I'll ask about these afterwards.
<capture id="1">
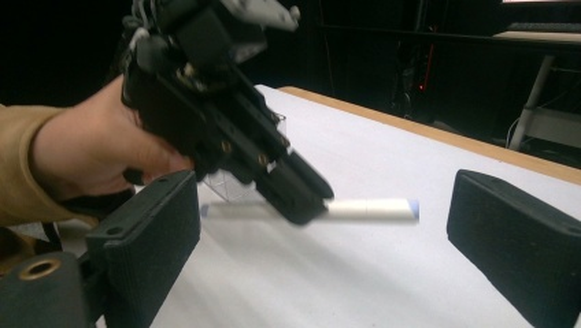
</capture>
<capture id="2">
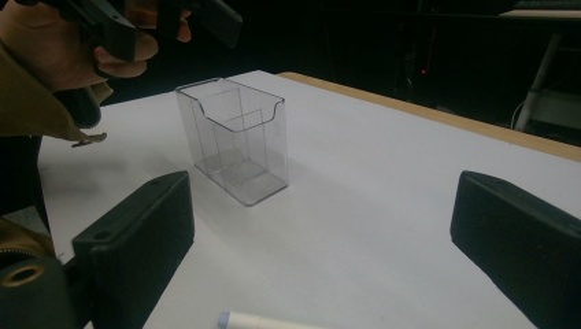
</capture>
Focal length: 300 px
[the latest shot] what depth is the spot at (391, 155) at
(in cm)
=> 39.7 centimetres.
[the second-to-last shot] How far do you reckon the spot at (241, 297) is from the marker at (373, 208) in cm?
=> About 13.8 centimetres, straight-line.
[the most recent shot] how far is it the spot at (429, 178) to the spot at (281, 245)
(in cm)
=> Around 19.6 centimetres, point to point.
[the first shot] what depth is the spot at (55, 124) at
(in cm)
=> Roughly 18.0 centimetres.
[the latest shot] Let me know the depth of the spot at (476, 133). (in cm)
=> About 43.9 centimetres from the camera.
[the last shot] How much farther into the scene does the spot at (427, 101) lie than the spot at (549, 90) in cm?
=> About 67.2 centimetres further away.
